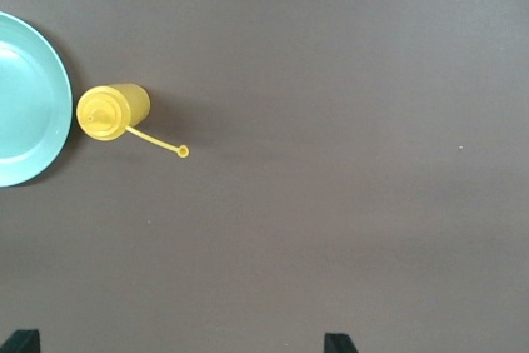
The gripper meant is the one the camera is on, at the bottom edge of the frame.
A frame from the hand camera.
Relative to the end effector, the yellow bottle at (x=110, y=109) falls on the left.
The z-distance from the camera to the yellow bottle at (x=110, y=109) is 411 mm.
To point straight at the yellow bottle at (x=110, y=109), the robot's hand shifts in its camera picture up.
